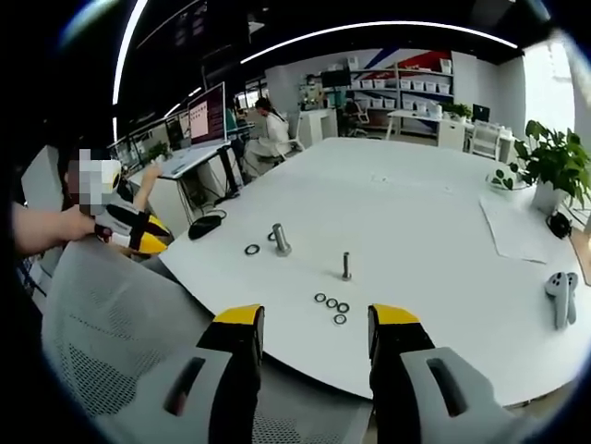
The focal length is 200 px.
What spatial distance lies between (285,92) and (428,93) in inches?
168.90

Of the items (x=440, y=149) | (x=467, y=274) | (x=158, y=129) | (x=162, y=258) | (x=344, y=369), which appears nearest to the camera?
(x=344, y=369)

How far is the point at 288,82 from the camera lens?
5.044 meters

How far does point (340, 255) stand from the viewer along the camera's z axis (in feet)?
1.217

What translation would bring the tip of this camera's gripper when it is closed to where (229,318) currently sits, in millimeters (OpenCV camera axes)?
(-50, -5, -42)

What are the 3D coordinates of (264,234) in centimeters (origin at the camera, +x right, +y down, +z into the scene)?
(-10.0, 3.4, 46.6)

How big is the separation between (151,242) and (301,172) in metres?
0.618

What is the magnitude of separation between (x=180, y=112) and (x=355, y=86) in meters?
5.197

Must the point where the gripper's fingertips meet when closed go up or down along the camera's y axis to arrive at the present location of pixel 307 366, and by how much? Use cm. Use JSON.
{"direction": "down", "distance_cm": 14.1}

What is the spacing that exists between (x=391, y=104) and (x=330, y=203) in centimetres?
561.4

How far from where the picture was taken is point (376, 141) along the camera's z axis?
3.404 ft

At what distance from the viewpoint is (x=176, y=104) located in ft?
13.352

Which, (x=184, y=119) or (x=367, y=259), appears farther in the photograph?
(x=184, y=119)

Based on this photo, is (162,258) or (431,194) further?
(431,194)

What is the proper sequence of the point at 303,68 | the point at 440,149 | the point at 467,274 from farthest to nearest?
the point at 303,68 → the point at 440,149 → the point at 467,274

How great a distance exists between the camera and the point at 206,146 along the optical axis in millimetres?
738

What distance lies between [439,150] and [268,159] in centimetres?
222.1

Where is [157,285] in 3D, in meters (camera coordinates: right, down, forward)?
(-0.303, 0.132, 0.296)

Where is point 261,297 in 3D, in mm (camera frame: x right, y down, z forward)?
(-77, 134, 317)

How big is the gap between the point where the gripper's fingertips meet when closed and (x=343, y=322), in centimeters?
16.8

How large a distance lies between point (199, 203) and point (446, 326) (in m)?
2.802

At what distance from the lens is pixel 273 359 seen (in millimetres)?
224

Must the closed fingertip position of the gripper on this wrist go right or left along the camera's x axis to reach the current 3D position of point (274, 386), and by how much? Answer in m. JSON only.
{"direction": "left", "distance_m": 0.053}

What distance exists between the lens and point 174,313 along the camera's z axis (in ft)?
0.907

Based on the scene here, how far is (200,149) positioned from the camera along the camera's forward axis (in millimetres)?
738

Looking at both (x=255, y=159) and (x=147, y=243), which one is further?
(x=255, y=159)

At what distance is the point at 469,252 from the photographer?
29.9 cm
